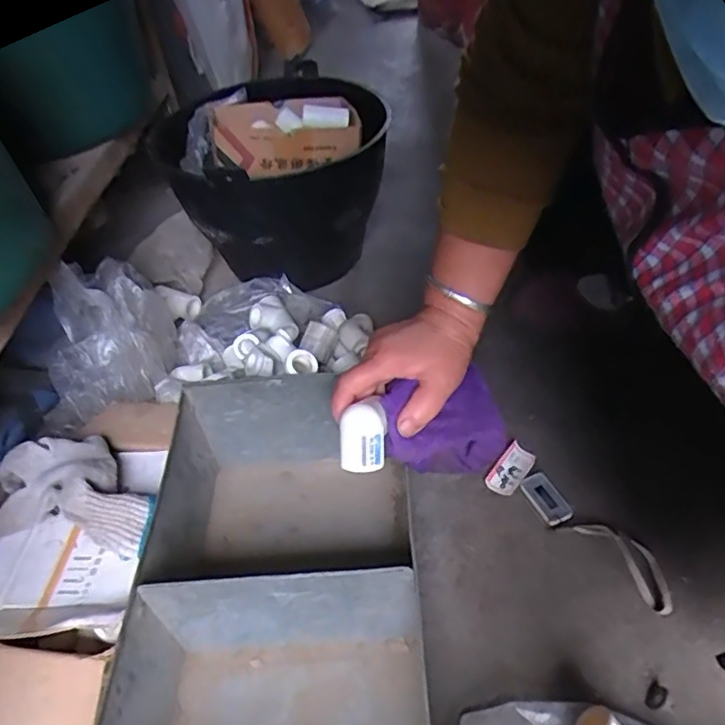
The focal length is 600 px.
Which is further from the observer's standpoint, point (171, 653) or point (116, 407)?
point (116, 407)

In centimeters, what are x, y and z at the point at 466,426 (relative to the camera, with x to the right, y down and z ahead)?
(7.6, 4.7, 44.0)

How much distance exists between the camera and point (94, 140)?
72.0 cm

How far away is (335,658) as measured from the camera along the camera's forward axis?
0.488 meters

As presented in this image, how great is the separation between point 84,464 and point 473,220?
358 millimetres

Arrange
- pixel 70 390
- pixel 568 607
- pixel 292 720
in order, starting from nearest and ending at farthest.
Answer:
1. pixel 292 720
2. pixel 568 607
3. pixel 70 390

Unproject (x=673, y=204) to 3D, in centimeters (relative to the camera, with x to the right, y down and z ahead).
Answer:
(13.5, -6.8, 25.9)

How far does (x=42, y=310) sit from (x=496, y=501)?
528 millimetres

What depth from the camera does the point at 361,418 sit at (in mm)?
442

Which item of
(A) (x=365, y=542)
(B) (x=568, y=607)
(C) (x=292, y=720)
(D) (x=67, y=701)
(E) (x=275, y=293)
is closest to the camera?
(D) (x=67, y=701)

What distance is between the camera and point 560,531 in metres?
0.542

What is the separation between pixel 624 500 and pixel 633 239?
14.42 inches

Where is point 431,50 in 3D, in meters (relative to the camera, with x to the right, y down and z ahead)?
(0.139, -0.632, 1.214)

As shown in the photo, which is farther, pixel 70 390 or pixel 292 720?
pixel 70 390

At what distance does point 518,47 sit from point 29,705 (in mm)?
536

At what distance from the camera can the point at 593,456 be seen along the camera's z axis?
606mm

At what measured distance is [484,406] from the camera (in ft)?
1.466

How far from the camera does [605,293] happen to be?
25.85 inches

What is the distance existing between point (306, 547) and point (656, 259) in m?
0.410

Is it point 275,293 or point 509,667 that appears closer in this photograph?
point 509,667

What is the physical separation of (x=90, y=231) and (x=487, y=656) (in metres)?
0.792

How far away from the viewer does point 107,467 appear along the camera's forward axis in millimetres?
483

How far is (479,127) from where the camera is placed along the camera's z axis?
40.7cm
